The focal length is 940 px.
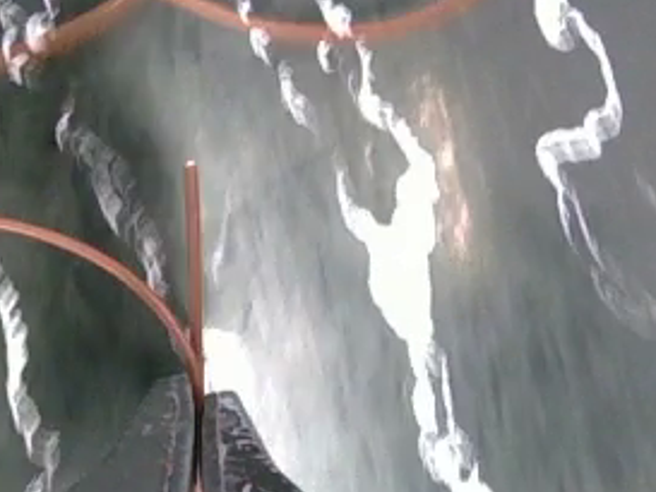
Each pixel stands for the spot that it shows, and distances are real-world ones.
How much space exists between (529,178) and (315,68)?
45mm

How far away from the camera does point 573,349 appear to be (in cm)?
18.2

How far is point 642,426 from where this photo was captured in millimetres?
190

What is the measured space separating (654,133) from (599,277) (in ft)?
0.092

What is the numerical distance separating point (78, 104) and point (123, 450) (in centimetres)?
6.1

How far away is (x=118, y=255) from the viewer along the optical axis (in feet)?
0.497

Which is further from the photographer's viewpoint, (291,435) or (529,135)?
(529,135)

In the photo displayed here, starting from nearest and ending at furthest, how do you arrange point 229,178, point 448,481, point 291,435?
point 291,435 → point 229,178 → point 448,481

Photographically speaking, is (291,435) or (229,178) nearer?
(291,435)

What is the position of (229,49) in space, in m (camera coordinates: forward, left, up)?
(0.152, 0.016, 0.032)

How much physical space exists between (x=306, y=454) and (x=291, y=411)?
5.7cm

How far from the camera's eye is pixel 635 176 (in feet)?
0.591

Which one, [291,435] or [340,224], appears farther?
[340,224]

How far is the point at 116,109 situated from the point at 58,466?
0.200 ft

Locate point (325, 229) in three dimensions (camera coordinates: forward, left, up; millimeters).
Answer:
(162, 1, 3)

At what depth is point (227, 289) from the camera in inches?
6.24

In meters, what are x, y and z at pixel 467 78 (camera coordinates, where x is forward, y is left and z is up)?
(0.166, -0.023, 0.029)

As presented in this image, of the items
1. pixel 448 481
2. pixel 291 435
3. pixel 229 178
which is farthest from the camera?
pixel 448 481

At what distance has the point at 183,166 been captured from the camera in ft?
0.501

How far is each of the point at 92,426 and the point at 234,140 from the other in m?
0.054

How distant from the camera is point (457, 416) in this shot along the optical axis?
0.177 meters

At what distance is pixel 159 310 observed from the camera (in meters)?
0.155

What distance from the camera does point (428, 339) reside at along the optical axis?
172mm
